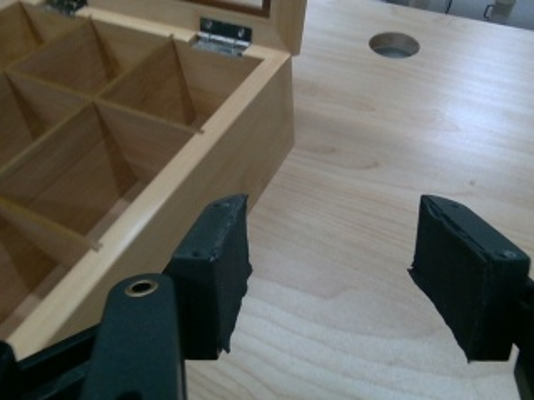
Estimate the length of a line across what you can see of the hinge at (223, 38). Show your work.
Physical span: about 1.9 cm
Opposite edges: (220, 52), (227, 24)
Apparent span = sqrt((227 - 220)^2 + (52 - 24)^2) = 29 px
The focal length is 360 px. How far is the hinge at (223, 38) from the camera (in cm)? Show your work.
Distance from the camera = focal length * physical span / apparent span = 360 * 1.9 / 29 = 23.6 cm
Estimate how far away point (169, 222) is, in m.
0.156
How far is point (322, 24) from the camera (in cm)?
38.6
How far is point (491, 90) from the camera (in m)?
0.312
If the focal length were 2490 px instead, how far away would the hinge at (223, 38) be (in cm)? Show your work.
Distance from the camera = focal length * physical span / apparent span = 2490 * 1.9 / 29 = 163.1 cm
